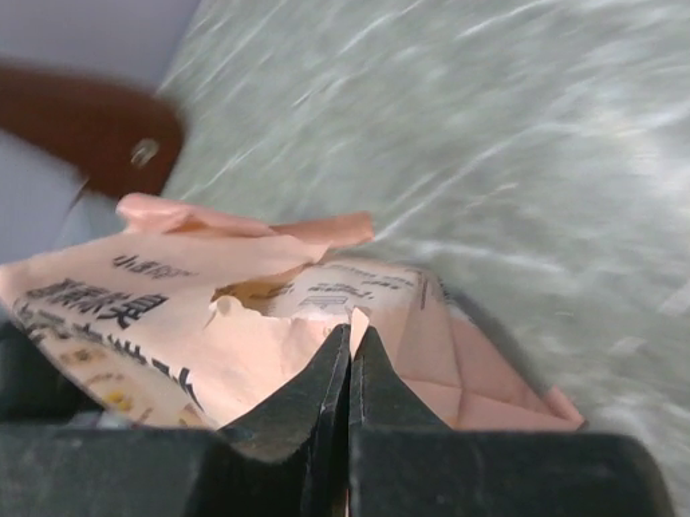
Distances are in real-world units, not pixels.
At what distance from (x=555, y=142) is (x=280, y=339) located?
176 mm

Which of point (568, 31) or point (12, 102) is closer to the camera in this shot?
point (568, 31)

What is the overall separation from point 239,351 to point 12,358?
311mm

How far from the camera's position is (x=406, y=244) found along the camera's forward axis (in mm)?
320

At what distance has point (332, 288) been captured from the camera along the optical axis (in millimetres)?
210

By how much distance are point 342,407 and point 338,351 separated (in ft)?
0.096

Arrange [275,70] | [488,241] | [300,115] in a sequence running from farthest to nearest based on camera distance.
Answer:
1. [275,70]
2. [300,115]
3. [488,241]

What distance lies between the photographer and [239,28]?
48.5cm

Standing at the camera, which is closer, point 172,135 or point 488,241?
point 488,241

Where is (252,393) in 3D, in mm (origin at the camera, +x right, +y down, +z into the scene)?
(-30, 44, 173)

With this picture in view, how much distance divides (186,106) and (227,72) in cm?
6.8

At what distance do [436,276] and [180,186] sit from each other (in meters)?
0.327

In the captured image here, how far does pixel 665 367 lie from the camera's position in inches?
8.45

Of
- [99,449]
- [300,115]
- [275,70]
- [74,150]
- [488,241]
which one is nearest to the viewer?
[99,449]

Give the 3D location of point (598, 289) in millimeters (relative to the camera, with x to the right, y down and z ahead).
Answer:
(118, 15, 238)

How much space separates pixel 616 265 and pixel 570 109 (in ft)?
0.274

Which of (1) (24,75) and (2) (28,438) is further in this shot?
(1) (24,75)

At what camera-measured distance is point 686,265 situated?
0.703ft

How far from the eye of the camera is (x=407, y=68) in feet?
1.110

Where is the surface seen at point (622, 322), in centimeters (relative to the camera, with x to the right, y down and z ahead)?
(12.5, 2.9, 22.9)

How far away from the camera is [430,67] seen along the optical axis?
326 mm

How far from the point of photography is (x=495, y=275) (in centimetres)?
27.6

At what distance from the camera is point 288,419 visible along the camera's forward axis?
8.2cm
